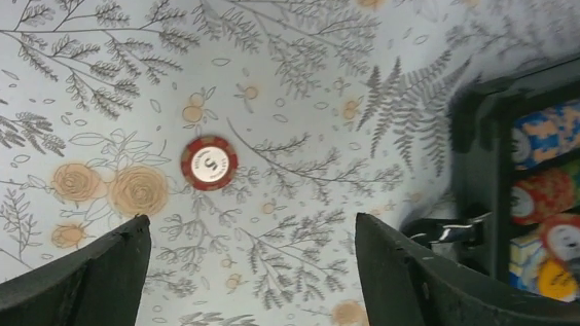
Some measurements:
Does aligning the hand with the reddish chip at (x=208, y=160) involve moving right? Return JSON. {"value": false}
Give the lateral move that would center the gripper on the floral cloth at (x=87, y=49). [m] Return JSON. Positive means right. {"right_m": -0.097}
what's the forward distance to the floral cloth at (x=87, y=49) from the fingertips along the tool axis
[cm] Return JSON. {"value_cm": 12.9}
